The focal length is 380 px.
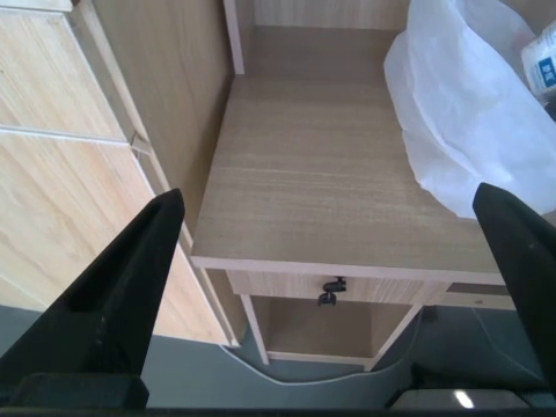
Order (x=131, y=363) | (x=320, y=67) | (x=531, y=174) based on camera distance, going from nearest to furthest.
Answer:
(x=131, y=363)
(x=531, y=174)
(x=320, y=67)

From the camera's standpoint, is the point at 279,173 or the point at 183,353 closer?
the point at 279,173

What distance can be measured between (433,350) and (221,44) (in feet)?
2.999

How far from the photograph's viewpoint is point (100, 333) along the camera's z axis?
0.078 meters

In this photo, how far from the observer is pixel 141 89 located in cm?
36.6

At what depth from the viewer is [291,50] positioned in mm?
640

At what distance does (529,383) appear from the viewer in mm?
967

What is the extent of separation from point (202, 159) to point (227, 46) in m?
0.181

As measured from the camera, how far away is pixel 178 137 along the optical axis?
1.515ft

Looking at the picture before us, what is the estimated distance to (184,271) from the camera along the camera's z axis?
23.95 inches

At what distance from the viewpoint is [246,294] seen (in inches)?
23.28

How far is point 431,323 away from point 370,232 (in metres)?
0.761

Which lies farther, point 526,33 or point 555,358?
point 526,33

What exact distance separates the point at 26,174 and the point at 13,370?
45.4 cm

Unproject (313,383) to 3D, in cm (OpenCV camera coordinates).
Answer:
(8.9, 45.3, 98.5)

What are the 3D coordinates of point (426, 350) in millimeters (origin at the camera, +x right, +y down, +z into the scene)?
(397, 382, 1019)

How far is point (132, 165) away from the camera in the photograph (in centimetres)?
40.0

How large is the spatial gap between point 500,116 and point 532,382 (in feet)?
2.952

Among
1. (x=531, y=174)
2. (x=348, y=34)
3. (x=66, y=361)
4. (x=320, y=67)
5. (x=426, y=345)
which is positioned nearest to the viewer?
(x=66, y=361)

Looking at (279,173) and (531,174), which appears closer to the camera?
(531,174)

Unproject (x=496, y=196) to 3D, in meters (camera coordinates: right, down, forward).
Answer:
(0.067, -0.004, 0.117)

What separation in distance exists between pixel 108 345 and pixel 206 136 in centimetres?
49.8

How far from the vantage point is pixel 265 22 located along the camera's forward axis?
26.64 inches
